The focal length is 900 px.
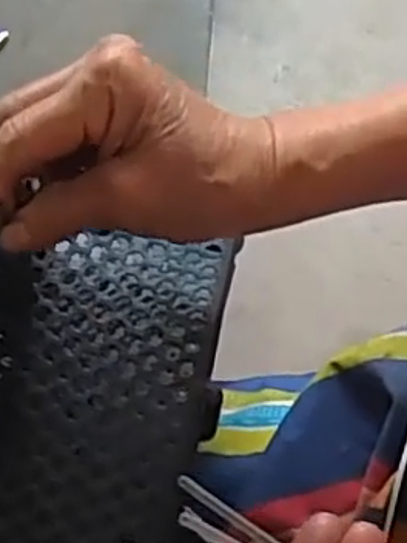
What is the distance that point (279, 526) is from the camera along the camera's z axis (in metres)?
0.458

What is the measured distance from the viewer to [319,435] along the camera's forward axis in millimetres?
464

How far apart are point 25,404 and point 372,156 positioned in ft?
0.824

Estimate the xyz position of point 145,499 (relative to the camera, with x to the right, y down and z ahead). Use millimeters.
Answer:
(-31, 121, 482)

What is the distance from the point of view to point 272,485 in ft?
1.530

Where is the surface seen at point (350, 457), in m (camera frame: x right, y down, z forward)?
(0.073, 0.092, 0.456)

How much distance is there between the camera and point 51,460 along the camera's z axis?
487 mm

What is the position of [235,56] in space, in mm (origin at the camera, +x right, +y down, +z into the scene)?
(42, -289, 1196)

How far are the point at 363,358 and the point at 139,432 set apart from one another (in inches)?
5.03

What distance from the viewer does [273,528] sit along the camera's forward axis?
1.506 feet

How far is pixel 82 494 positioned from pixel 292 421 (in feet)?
0.386

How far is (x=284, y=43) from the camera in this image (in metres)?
1.232

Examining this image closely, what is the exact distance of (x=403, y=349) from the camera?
17.88 inches

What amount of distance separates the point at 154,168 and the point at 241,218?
0.139ft

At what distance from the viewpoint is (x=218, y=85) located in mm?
1177

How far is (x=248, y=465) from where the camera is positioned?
480mm
